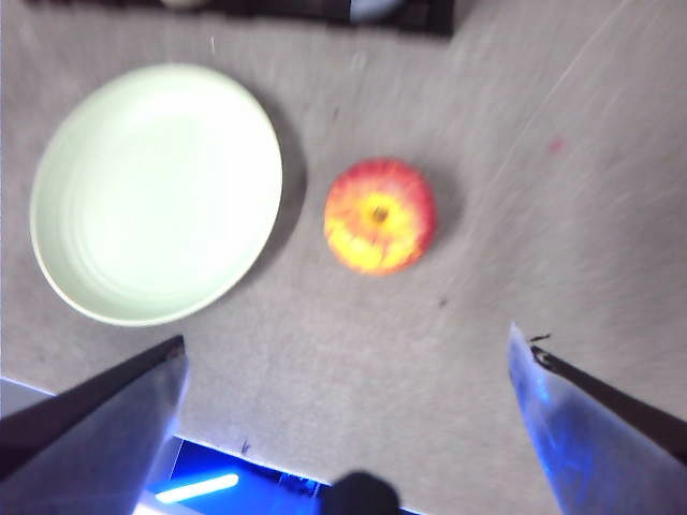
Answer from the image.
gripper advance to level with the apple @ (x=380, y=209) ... 15.8cm
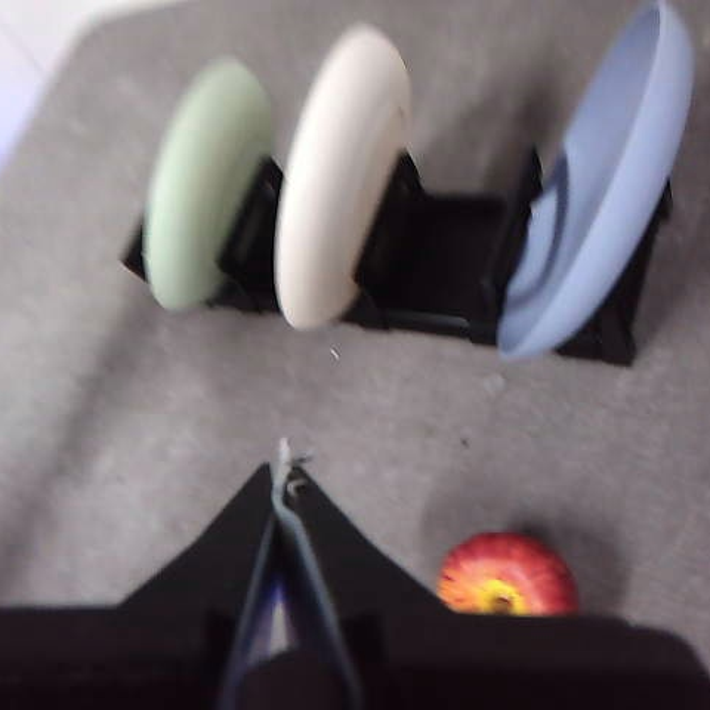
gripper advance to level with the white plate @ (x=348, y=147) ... 29.5cm
